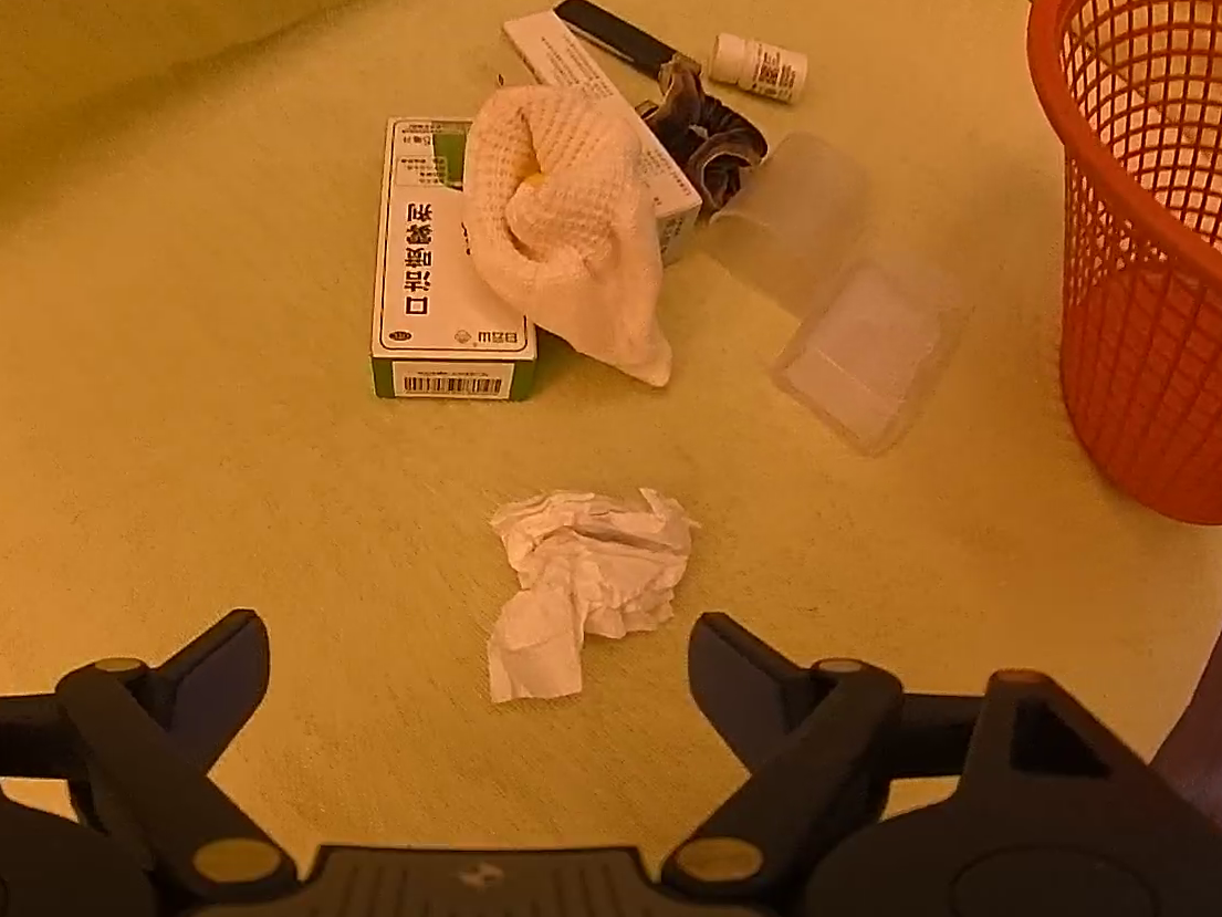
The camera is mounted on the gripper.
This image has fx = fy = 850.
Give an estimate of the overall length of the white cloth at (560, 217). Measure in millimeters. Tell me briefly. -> Estimated 82 mm.
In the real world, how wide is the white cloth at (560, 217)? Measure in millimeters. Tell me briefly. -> About 56 mm.
